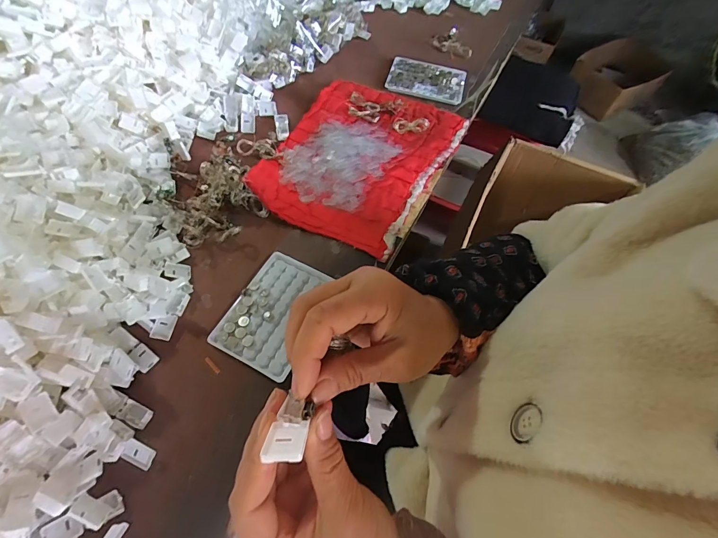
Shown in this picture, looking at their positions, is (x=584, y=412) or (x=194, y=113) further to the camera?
(x=194, y=113)

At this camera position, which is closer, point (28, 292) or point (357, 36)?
point (28, 292)

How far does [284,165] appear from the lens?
20.49 inches

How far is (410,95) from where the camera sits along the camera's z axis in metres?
0.633

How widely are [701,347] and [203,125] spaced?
23.08 inches

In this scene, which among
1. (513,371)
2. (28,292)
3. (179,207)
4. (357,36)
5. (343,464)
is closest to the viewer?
(343,464)

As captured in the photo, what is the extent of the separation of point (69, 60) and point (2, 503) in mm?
479

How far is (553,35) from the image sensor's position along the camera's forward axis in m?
1.834

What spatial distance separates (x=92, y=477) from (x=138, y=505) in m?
0.045

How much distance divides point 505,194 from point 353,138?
598 millimetres

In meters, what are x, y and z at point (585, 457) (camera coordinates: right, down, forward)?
(0.108, 0.090, 0.179)

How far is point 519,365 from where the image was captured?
24.0cm

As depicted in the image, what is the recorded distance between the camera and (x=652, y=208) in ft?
0.739

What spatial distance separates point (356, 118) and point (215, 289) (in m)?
0.341

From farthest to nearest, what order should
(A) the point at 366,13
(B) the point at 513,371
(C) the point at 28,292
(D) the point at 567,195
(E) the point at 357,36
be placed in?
(D) the point at 567,195, (A) the point at 366,13, (E) the point at 357,36, (C) the point at 28,292, (B) the point at 513,371

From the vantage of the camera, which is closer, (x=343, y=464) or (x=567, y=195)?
(x=343, y=464)

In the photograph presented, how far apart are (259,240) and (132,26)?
33.6 cm

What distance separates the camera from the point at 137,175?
0.470 m

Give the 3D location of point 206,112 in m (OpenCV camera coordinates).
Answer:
(-0.223, -0.229, 0.547)

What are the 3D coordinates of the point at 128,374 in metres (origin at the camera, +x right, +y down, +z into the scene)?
(-0.206, 0.095, 0.334)

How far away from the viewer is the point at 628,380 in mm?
181

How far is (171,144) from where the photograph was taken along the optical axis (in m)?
0.494

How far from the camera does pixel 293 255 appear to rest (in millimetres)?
455
